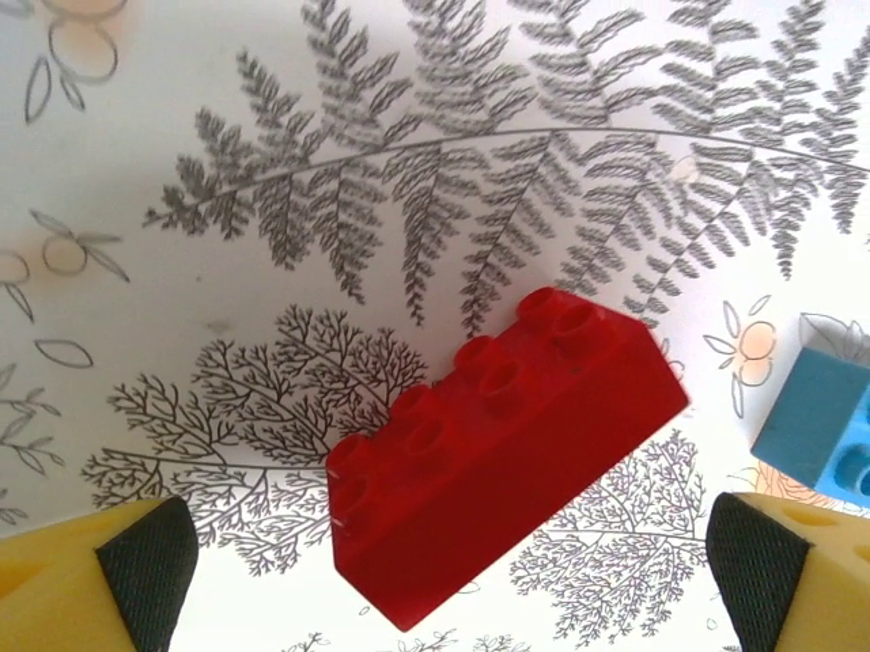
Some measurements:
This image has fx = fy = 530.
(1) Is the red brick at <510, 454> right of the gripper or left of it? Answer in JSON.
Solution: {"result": "right"}
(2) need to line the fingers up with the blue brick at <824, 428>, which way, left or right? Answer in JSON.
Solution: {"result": "right"}
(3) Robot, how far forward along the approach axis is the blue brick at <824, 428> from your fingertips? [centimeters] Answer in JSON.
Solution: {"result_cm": 3.3}
